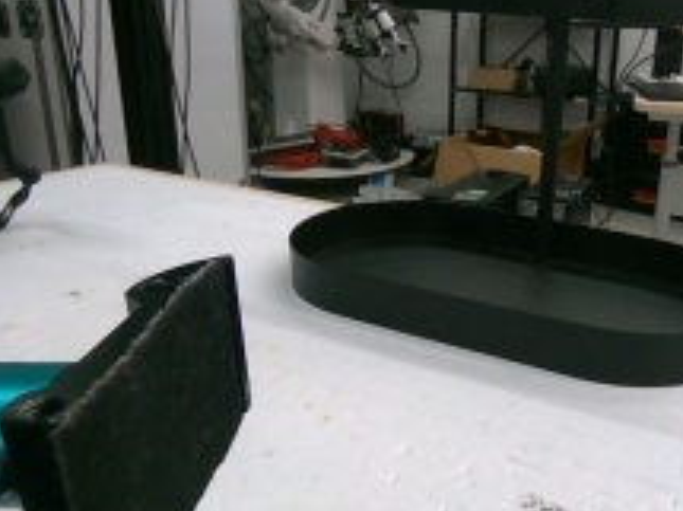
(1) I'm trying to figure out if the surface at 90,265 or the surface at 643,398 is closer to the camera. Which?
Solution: surface at 643,398
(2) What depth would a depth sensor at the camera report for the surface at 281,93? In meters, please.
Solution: 3.31
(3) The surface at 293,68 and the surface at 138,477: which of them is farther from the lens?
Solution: surface at 293,68
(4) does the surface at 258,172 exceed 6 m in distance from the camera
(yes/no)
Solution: No
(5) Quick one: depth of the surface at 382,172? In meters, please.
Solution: 3.16
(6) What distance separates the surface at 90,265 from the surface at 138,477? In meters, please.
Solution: 0.46
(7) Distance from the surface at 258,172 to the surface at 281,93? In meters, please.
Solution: 0.51
